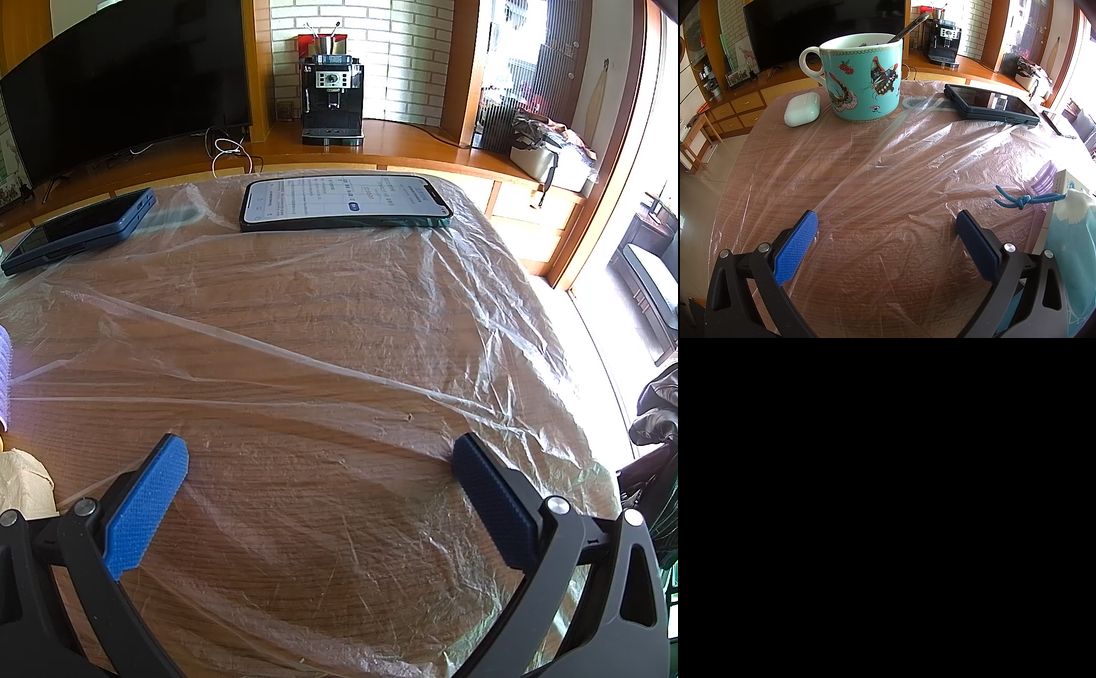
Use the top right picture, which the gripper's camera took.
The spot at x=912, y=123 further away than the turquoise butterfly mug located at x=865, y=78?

yes

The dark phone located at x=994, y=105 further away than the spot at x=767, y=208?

yes

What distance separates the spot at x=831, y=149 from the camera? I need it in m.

0.146 meters

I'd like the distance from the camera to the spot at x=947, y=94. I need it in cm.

19.7 centimeters

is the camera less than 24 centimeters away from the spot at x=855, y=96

yes

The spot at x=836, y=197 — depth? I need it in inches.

4.7 inches

